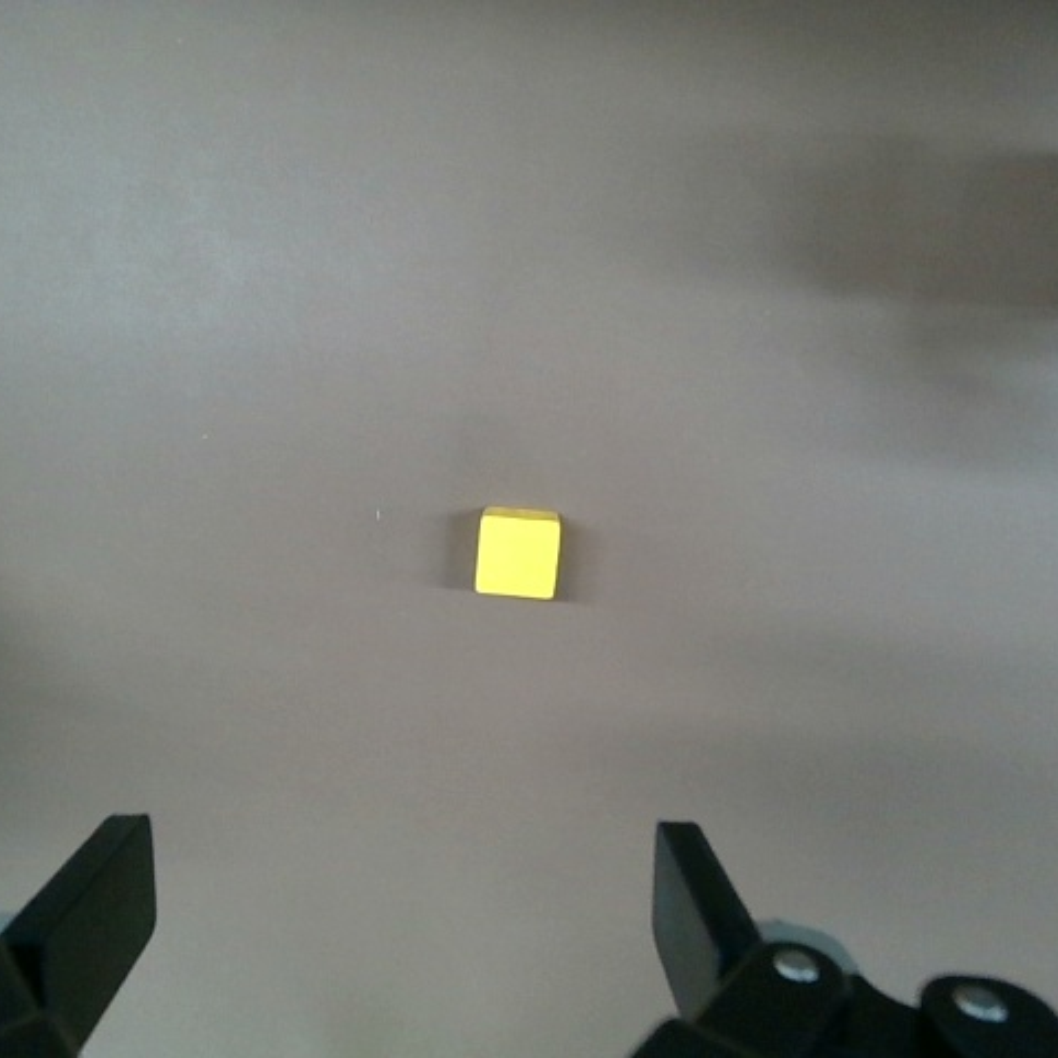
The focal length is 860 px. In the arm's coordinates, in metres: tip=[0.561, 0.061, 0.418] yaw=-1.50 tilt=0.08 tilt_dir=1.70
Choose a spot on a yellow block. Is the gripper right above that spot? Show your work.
Yellow block: pixel (519, 541)
Spot straight below the gripper: (494, 555)
Offset right in the picture: about 0.016 m
Offset up in the picture: about 0.009 m
Picture right, in the arm's axes = (cos(yaw), sin(yaw)) = (cos(-1.50), sin(-1.50)) = (0.071, -0.997)
Picture up, in the arm's axes = (-sin(yaw), cos(yaw)) = (0.997, 0.071)
Move = offset right * picture right + offset up * picture up = 0.016 * (0.071, -0.997) + 0.009 * (0.997, 0.071) = (0.010, -0.015) m
New position = tip + move = (0.561, 0.061) + (0.010, -0.015) = (0.571, 0.046) m
Distance to move = sqrt(0.010^2 + (-0.015)^2) = 0.018 m
Lined up (within 0.02 m)? 0.018 < 0.02, so yes
